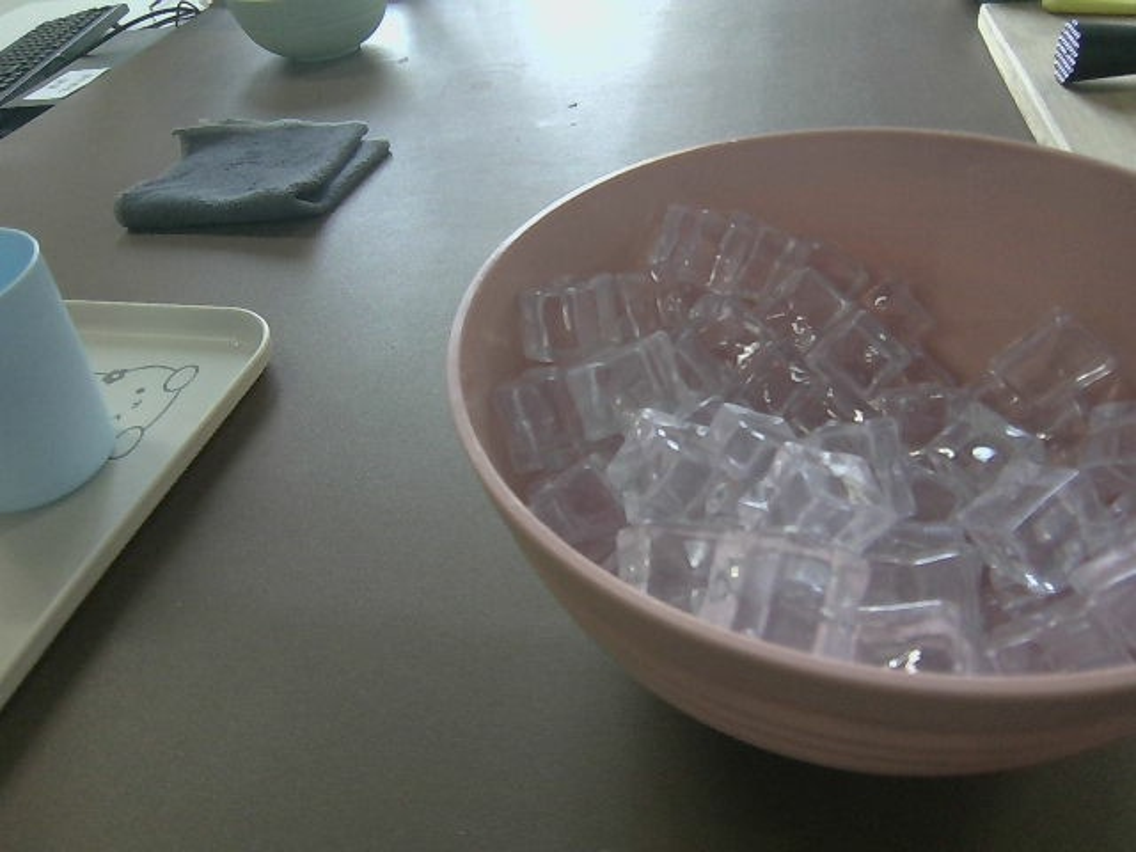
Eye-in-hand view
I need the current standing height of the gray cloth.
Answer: 0.7 in
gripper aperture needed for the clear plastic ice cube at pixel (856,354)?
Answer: 1.0 in
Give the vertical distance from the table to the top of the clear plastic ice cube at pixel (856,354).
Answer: 2.2 in
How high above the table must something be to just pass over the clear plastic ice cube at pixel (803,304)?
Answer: 2.5 in
